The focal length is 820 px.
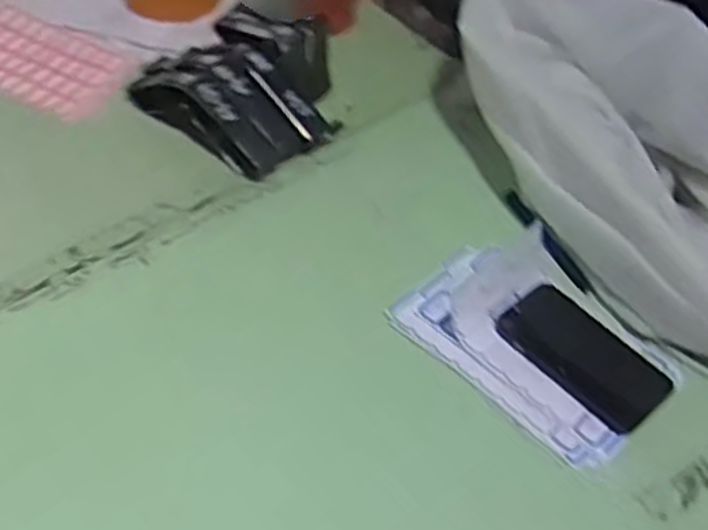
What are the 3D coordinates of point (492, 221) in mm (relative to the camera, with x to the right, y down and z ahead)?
(138, -42, 830)

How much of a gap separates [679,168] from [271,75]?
1.331 ft

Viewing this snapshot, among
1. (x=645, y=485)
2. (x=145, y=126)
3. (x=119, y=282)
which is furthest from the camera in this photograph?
(x=145, y=126)

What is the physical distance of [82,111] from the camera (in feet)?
2.921

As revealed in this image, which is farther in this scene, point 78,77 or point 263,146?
point 78,77

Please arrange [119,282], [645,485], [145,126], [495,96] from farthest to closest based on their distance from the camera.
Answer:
1. [145,126]
2. [495,96]
3. [119,282]
4. [645,485]

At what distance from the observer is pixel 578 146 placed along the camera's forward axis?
2.341 feet

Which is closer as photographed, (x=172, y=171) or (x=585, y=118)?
(x=585, y=118)

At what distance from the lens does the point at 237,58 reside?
0.862 metres

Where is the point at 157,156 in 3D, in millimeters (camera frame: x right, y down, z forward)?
(-205, -113, 862)

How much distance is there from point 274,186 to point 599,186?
0.316 meters

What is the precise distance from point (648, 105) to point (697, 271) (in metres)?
0.184

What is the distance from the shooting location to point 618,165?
0.704m

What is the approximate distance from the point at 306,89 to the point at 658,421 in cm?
47.2

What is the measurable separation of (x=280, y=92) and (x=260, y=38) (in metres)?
0.060

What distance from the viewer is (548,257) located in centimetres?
79.5

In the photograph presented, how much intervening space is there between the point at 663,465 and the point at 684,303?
131mm

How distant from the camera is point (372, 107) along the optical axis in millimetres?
916

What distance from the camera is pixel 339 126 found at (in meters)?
0.903

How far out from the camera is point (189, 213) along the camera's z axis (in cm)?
81.5

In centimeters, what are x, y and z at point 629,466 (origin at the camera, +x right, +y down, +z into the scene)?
(21.7, 15.9, 64.6)

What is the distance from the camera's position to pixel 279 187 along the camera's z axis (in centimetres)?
83.5

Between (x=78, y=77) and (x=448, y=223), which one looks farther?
(x=78, y=77)
